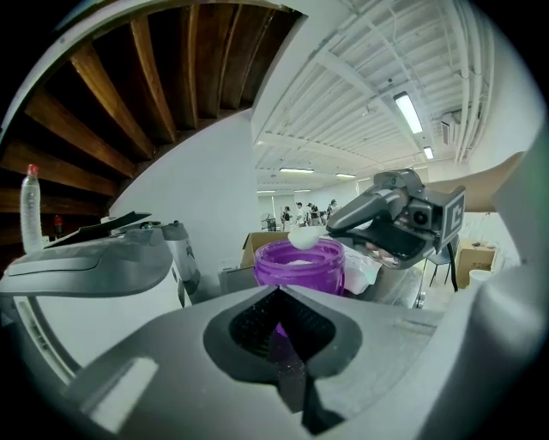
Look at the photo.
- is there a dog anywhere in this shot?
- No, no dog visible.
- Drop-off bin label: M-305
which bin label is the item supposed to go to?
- M-305
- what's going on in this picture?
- A wide-angle view past a gripper's dark jaws shows a purple container, another gripper-like device beside it, and a white room with wooden stairs overhead and people in the background.
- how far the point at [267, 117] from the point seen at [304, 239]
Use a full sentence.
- In the real scene, the point at [267, 117] and the point seen at [304, 239] are separated by 189.1 centimetres, point to point.
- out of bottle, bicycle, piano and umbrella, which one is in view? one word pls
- Bottle
